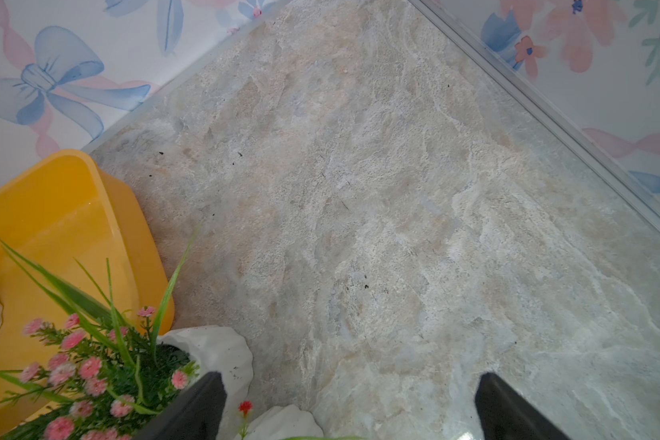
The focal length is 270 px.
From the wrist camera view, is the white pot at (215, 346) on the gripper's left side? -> Yes
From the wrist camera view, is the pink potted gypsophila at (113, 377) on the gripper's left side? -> Yes
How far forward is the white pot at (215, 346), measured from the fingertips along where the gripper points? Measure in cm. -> I'd say 12.4 cm.
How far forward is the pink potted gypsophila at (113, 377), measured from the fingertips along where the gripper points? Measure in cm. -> It's 5.6 cm.
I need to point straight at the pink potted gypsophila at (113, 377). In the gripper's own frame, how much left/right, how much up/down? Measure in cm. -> The gripper should go 16.1 cm to the left and 7.2 cm down.
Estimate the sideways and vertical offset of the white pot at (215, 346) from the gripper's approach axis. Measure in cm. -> Aligning the claw with the white pot at (215, 346) in the gripper's own frame takes 13.6 cm to the left and 11.9 cm down.
